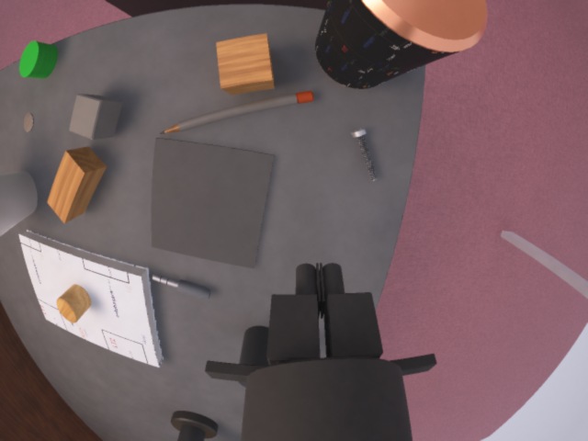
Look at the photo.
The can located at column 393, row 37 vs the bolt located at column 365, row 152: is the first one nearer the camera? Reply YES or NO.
YES
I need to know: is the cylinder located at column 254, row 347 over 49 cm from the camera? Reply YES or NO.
NO
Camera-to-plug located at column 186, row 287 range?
around 22.6 cm
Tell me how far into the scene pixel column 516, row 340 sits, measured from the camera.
around 142.0 cm
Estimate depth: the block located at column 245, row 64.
around 14.3 cm
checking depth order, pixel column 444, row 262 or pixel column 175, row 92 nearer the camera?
pixel column 175, row 92
